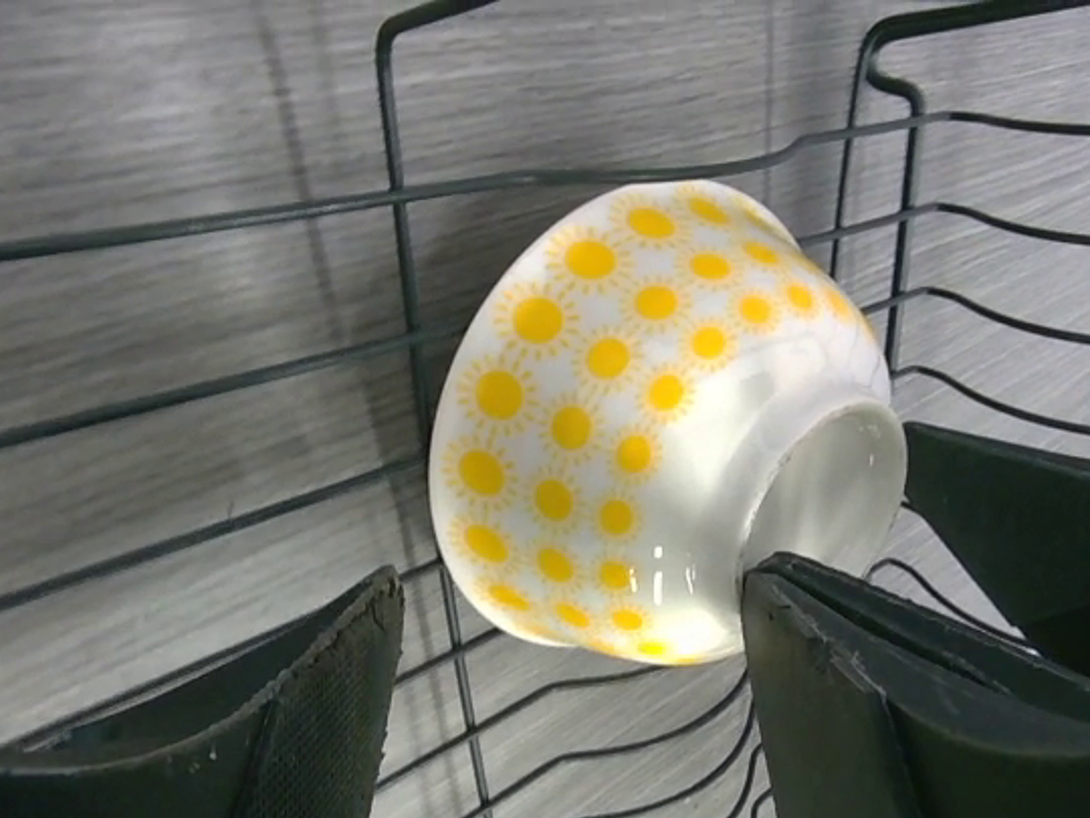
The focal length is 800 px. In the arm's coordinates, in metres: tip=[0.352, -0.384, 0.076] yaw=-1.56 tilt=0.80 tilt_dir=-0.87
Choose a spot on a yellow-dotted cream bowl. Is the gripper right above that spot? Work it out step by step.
Yellow-dotted cream bowl: pixel (663, 415)
Spot straight below the gripper: (565, 576)
Error right in the picture ≈ 0.014 m
Error up in the picture ≈ 0.032 m
Picture right, in the arm's axes = (cos(yaw), sin(yaw)) = (cos(-1.56), sin(-1.56)) = (0.011, -1.000)
Picture up, in the arm's axes = (-sin(yaw), cos(yaw)) = (1.000, 0.011)
Move = error right × picture right + error up × picture up = 0.014 × (0.011, -1.000) + 0.032 × (1.000, 0.011) = (0.032, -0.014) m
Target = tip + move = (0.352, -0.384) + (0.032, -0.014) = (0.384, -0.398) m
Length of the move = √(0.032² + (-0.014)²) = 0.035 m
Lined up (within 0.02 m)? 0.035 ≥ 0.02, so no
